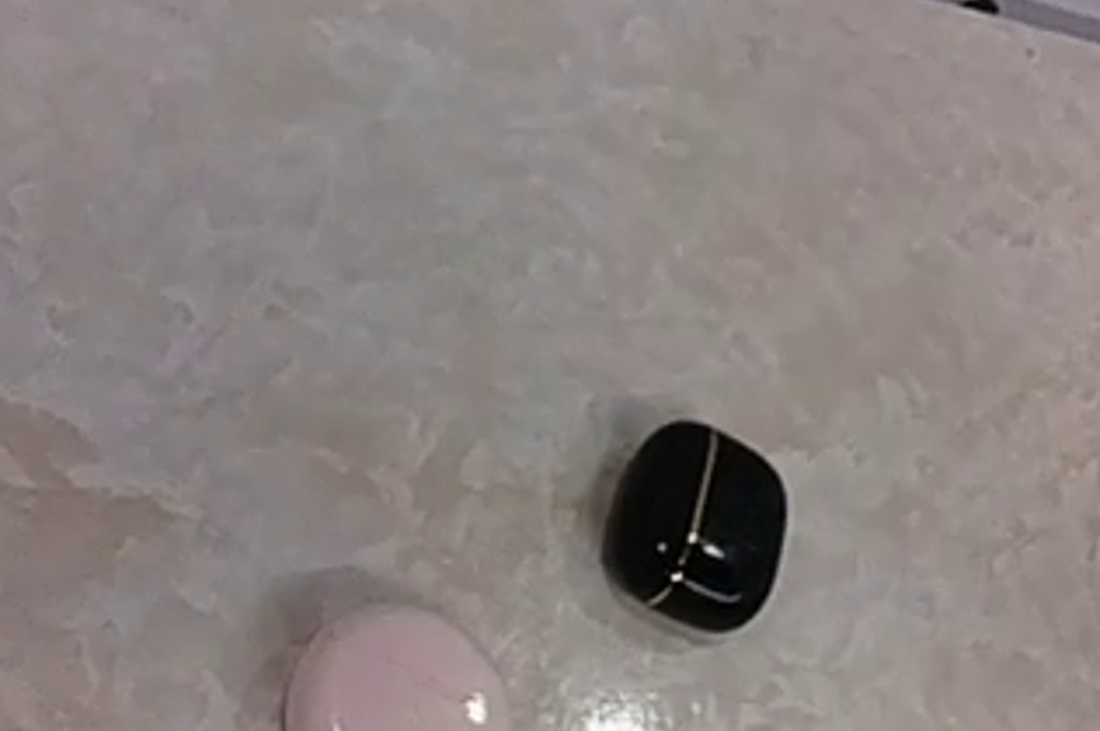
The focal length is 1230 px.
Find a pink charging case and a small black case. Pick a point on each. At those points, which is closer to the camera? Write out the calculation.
Pink charging case: pixel (395, 715), depth ≈ 24.3 cm
Small black case: pixel (694, 523), depth ≈ 30.4 cm
Compare the depths: 24.3 < 30.4
Closer to the camera: pink charging case
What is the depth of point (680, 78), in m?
0.426
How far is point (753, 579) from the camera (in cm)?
30.9
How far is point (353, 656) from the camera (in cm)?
24.6
